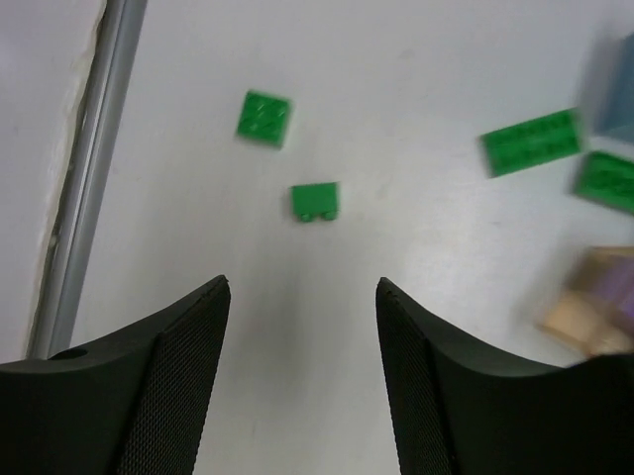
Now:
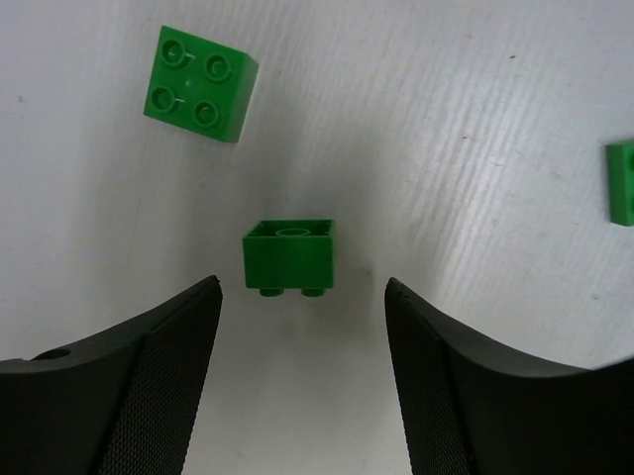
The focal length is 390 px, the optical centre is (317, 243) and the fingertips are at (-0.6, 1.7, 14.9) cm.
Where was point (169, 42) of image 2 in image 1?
[253, 96]
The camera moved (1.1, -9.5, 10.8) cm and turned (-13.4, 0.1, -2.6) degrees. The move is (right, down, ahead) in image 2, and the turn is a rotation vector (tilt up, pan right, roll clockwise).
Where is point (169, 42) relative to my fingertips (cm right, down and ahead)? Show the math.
In image 1: (253, 96)
Lens distortion: small
Corrected for the turn = (253, 96) rotated by (13.4, -0.1, 2.6) degrees = (254, -24)
Parallax in x = 254 - 169 = 85 px
Pixels from centre = 254 - 317 = -63 px
Depth = (focal length × move right - pixels from centre × move ahead) / parallax = (390 × 1.1 - (-63) × 10.8) / 85 = (429 - (-680.4)) / 85 = 1109.4 / 85 = 13.1 cm
Right of the camera ≈ -5.0 cm
Down from the camera ≈ -6.9 cm
From the fingertips = (right, down, depth) - fingertips = (-5.0, -6.9, 13.1) - (-0.6, 1.7, 14.9) = (-4.4, -8.6, -1.8) cm
Between the fingers? no
